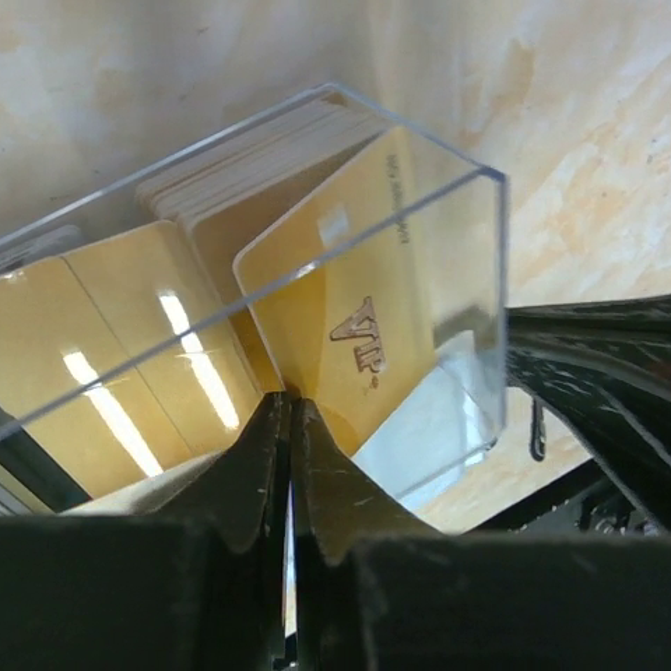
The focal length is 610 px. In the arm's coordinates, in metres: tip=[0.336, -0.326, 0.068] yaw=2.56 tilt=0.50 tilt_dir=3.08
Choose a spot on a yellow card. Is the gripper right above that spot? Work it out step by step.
Yellow card: at (345, 327)
Where the gripper would land: (244, 350)
Error right in the image ≈ 0.018 m
Error up in the image ≈ 0.016 m
Image right, in the arm's axes = (cos(yaw), sin(yaw)) = (cos(2.56), sin(2.56)) = (-0.836, 0.549)
Image up, in the arm's axes = (-sin(yaw), cos(yaw)) = (-0.549, -0.836)
Move = error right · image right + error up · image up = 0.018 · (-0.836, 0.549) + 0.016 · (-0.549, -0.836) = (-0.024, -0.003) m
Target = tip + move = (0.336, -0.326) + (-0.024, -0.003) = (0.312, -0.329) m
Distance to move = √((-0.024)² + (-0.003)²) = 0.024 m
Lined up (within 0.02 m)? 0.024 ≥ 0.02, so no
